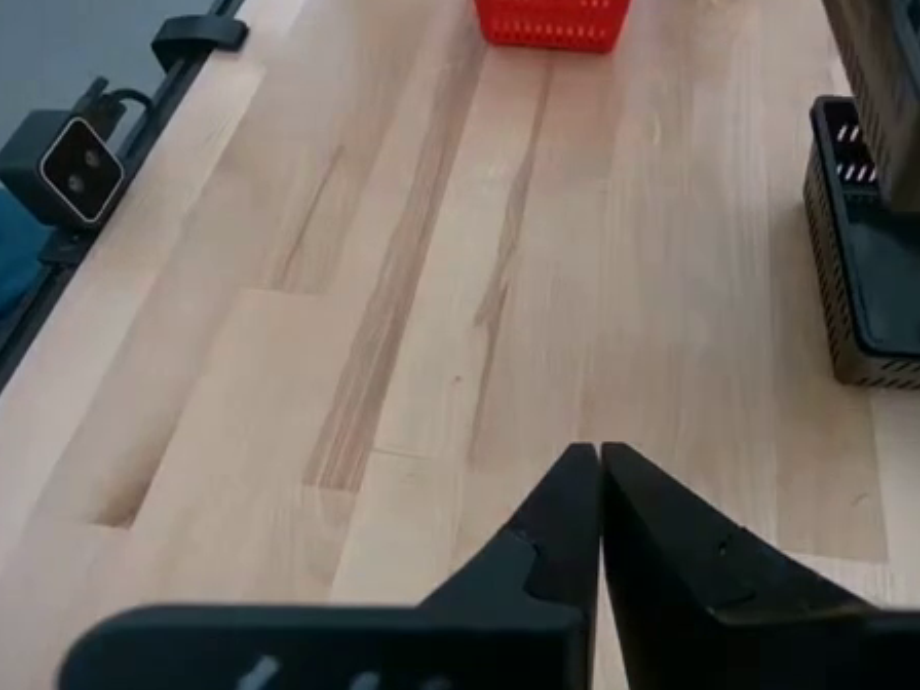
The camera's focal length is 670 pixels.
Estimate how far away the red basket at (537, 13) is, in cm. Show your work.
Actual size: about 9.3 cm
Opposite edges: (479, 17), (625, 17)
Size in the image = 625 - 479 = 146 px
Distance from the camera = focal length * actual size / size in the image = 670 * 9.3 / 146 = 42.7 cm
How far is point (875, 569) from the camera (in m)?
0.28
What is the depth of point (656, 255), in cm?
36.2
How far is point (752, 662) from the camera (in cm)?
5.0
